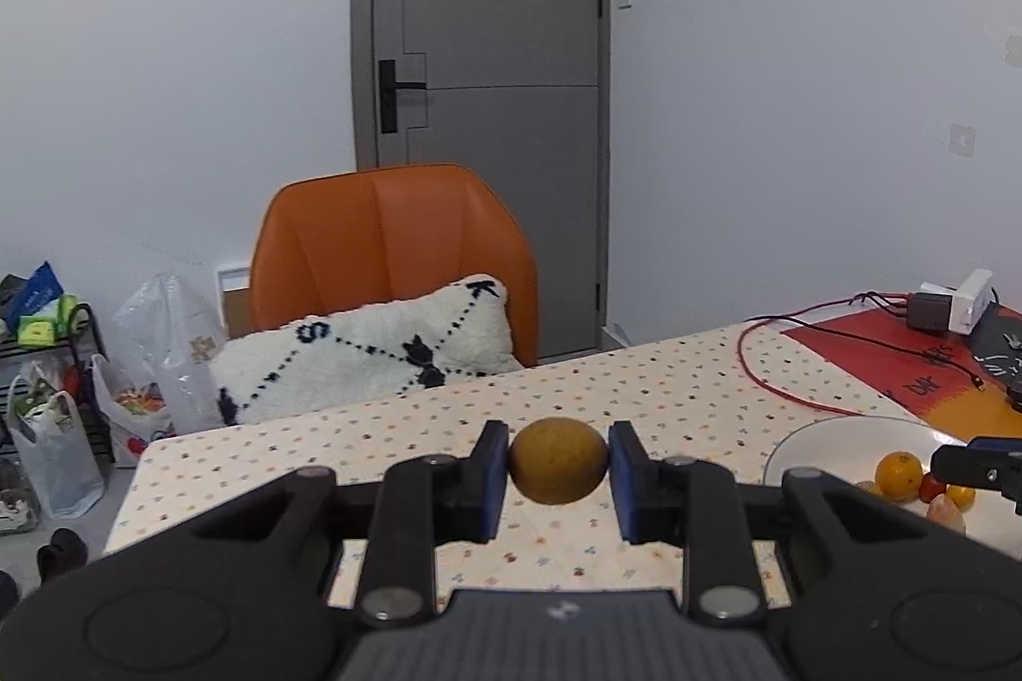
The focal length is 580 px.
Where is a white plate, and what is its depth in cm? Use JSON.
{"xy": [845, 446], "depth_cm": 40.9}
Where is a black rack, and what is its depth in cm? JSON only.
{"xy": [86, 342], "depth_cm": 139.2}
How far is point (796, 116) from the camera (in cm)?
119.0
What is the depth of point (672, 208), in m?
1.74
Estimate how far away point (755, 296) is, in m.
1.43
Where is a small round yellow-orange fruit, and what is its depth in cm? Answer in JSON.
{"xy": [558, 457], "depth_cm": 13.9}
